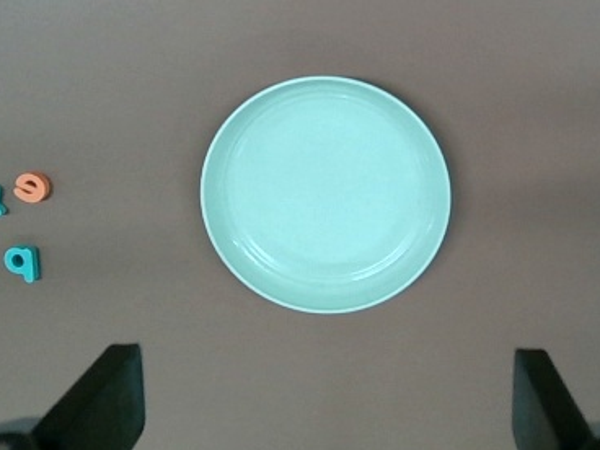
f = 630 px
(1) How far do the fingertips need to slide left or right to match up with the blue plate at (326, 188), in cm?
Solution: 2.6 centimetres to the left or so.
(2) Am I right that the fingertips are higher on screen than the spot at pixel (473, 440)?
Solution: Yes.
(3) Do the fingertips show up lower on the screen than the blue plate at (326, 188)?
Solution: Yes.
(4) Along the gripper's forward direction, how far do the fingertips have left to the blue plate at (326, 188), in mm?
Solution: 358 millimetres more.
